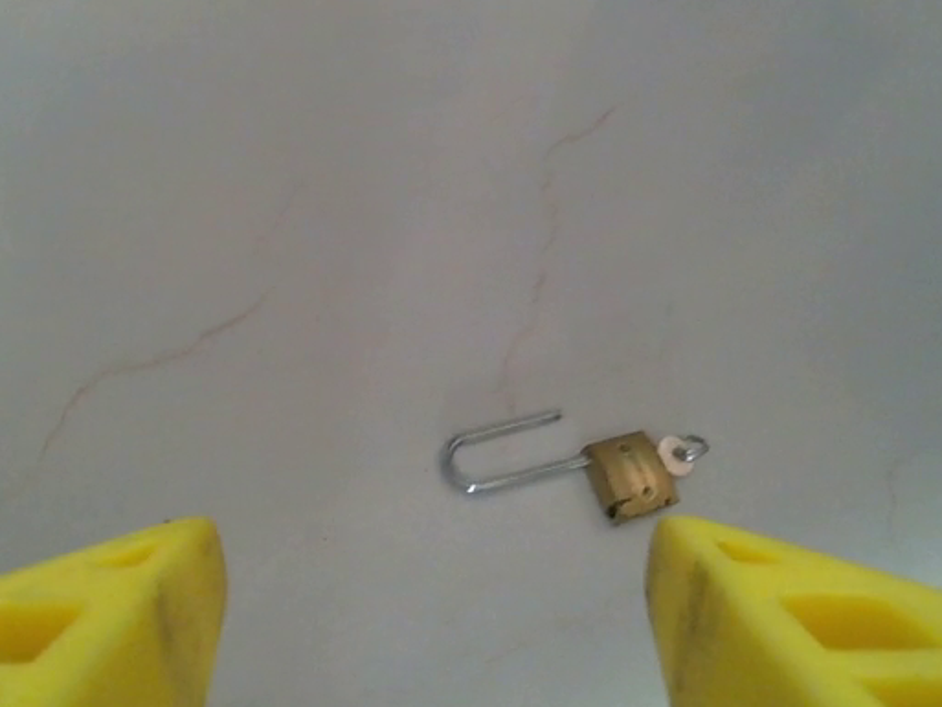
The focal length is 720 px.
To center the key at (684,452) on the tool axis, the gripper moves 98 millimetres right and 107 millimetres down.
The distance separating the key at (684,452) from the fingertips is 213 millimetres.
